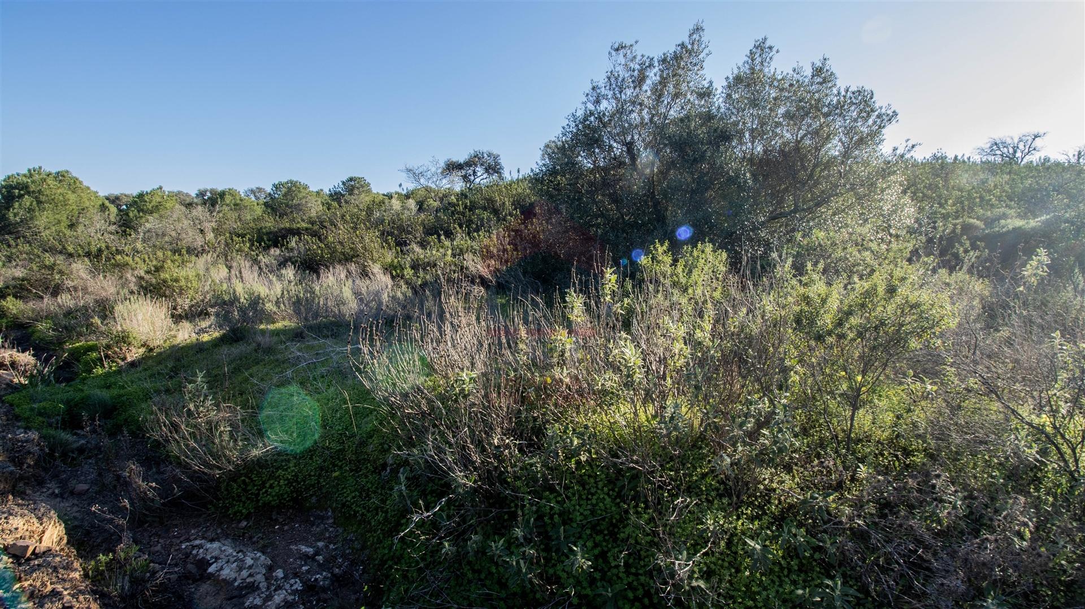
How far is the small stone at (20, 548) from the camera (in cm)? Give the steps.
Endpoints: (4, 549), (35, 549)
Actual span ≈ 18.1 cm
Span in the image = 35 - 4 = 31 px
Focal length ≈ 440 px
Distance = focal length * actual span / span in the image = 440 * 18.1 / 31 = 256.9 cm
